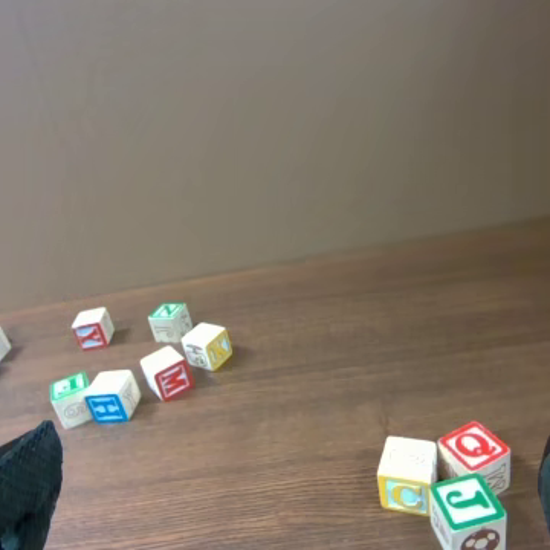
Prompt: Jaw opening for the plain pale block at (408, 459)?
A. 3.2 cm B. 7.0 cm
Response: A

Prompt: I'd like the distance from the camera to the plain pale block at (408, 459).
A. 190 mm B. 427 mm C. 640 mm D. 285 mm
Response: D

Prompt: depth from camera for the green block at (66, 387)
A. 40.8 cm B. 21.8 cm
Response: A

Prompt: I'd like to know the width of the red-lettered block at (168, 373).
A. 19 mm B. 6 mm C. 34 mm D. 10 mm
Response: C

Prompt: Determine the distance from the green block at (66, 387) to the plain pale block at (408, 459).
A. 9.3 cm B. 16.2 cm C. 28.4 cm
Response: C

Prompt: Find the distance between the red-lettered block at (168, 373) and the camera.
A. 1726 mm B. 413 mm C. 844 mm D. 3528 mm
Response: B

